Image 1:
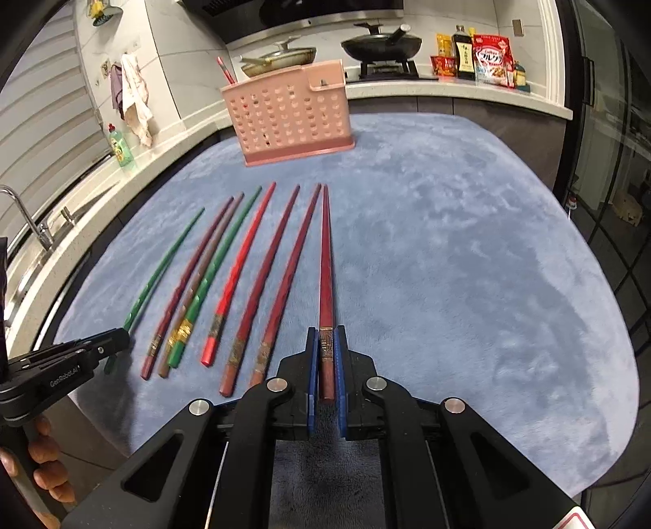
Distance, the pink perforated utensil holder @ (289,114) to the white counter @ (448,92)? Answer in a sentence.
The pink perforated utensil holder @ (289,114) and the white counter @ (448,92) sit about 22.9 inches from each other.
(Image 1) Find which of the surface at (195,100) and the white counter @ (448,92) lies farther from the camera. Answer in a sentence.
From the camera's viewpoint, the farther of the surface at (195,100) and the white counter @ (448,92) is the surface at (195,100).
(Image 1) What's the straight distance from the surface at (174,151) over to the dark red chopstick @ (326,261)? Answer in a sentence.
Going straight from the surface at (174,151) to the dark red chopstick @ (326,261) covers 25.2 inches.
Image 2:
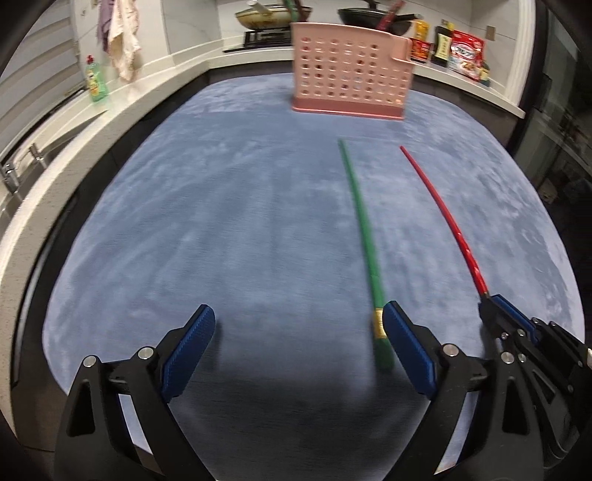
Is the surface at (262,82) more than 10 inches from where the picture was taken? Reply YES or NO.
YES.
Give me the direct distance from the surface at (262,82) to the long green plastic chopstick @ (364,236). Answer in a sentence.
The real-world distance between the surface at (262,82) and the long green plastic chopstick @ (364,236) is approximately 18.0 inches.
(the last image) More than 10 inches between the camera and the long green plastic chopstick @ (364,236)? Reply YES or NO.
NO.
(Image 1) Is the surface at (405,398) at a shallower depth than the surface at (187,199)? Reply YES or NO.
YES.
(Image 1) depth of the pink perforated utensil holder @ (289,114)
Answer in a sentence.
The camera is separated from the pink perforated utensil holder @ (289,114) by 12.4 inches.
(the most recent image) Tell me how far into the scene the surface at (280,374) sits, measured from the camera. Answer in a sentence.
In camera coordinates, the surface at (280,374) has a depth of 4.5 inches.
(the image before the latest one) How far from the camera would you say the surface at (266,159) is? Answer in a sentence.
The photo places the surface at (266,159) at a depth of 14.7 inches.
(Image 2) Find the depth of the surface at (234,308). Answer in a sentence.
The z-distance from the camera to the surface at (234,308) is 5.5 inches.
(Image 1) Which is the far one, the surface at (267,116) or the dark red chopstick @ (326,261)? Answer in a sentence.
Of the surface at (267,116) and the dark red chopstick @ (326,261), the one with the larger depth is the surface at (267,116).
